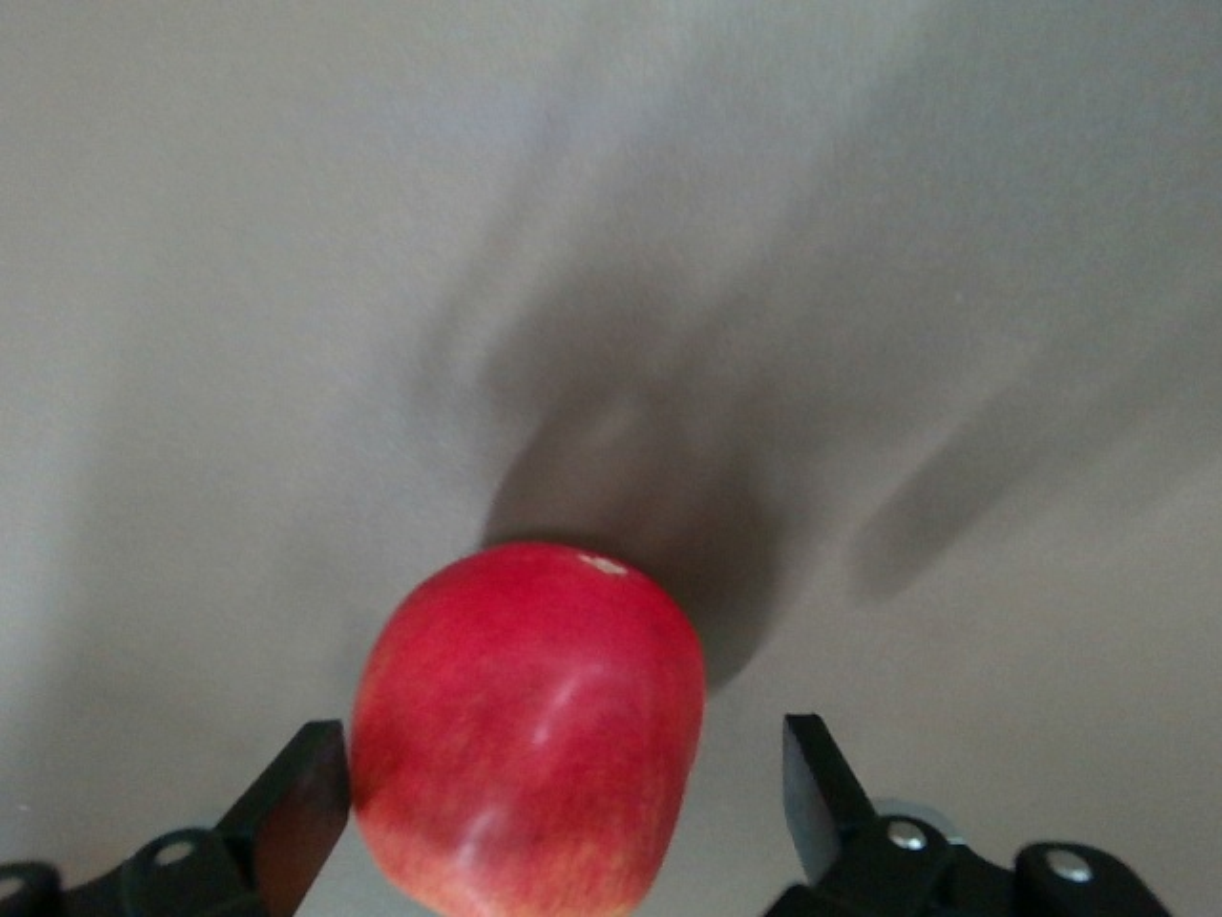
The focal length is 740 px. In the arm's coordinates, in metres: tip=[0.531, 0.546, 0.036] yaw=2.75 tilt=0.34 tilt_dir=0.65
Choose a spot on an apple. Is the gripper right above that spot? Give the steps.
Apple: at (527, 711)
Where the gripper would land: (592, 648)
Gap right in the picture ≈ 0.001 m
Gap up in the picture ≈ 0.030 m, after correcting for the viewing angle (in raw pixels, the point is below the landing spot)
Picture right, in the arm's axes = (cos(yaw), sin(yaw)) = (cos(2.75), sin(2.75)) = (-0.924, 0.382)
Picture up, in the arm's axes = (-sin(yaw), cos(yaw)) = (-0.382, -0.924)
Move = gap right * picture right + gap up * picture up = 0.001 * (-0.924, 0.382) + 0.030 * (-0.382, -0.924) = (-0.012, -0.027) m
New position = tip + move = (0.531, 0.546) + (-0.012, -0.027) = (0.519, 0.519) m
Length of the move = sqrt((-0.012)^2 + (-0.027)^2) = 0.030 m
Lined up (within 0.02 m)? 0.030 >= 0.02, so no
